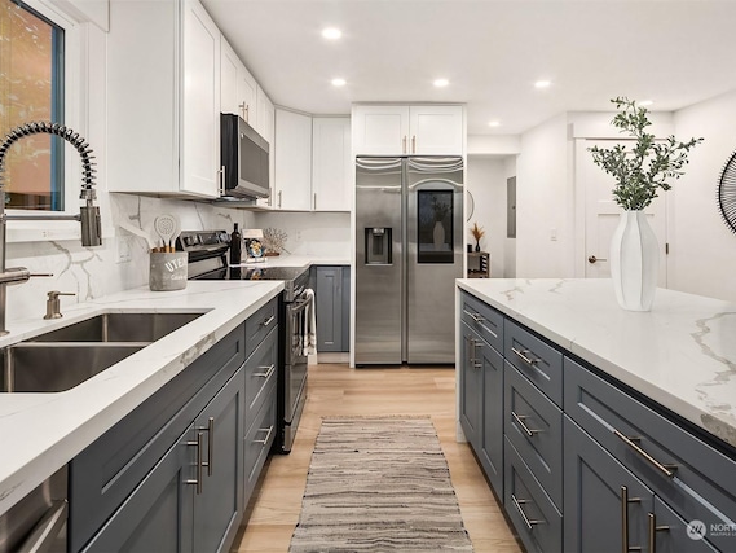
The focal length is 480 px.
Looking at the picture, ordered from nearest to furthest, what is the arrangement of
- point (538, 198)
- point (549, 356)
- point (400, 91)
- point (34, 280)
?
1. point (549, 356)
2. point (34, 280)
3. point (400, 91)
4. point (538, 198)

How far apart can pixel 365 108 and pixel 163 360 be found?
3.75 meters

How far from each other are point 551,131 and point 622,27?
214 centimetres

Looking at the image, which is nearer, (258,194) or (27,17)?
(27,17)

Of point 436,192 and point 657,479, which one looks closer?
point 657,479

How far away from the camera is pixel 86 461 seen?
72cm

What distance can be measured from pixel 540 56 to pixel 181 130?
2.44m

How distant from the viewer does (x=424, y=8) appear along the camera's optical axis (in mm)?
2615

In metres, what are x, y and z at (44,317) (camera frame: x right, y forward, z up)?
(-1.03, 1.54, -0.13)

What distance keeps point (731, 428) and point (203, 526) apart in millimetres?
1229

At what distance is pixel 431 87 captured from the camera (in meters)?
3.93

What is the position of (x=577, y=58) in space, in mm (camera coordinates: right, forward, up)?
(1444, 3320, 1497)

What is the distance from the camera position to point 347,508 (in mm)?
2061

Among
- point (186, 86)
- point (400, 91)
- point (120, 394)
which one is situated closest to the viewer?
point (120, 394)

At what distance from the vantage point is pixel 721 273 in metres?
4.20

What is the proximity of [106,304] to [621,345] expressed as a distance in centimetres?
169

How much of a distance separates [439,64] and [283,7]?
1258 mm

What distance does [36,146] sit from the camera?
174 cm

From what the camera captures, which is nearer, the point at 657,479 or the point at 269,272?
the point at 657,479

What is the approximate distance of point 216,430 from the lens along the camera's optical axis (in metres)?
1.44

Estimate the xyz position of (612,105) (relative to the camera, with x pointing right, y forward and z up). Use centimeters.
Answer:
(225, 443, 157)

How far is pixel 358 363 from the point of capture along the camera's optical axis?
4.39 m

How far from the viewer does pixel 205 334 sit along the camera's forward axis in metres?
1.26
